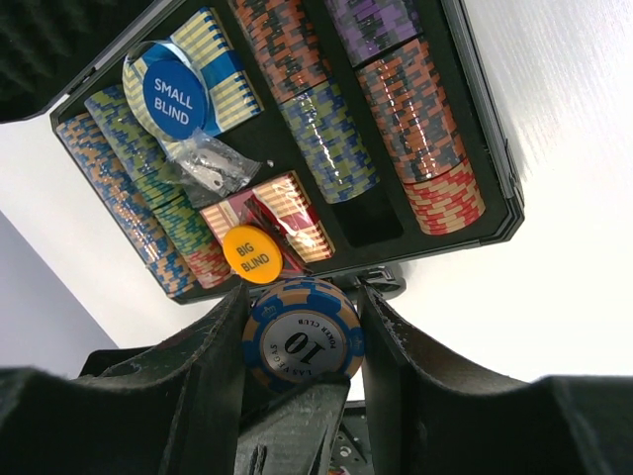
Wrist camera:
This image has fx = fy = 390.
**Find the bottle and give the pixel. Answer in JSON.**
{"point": null}

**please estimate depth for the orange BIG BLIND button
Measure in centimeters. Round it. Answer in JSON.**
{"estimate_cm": 28}

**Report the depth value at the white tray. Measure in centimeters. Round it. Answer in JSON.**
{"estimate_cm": null}

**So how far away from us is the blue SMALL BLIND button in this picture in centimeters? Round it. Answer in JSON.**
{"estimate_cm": 24}

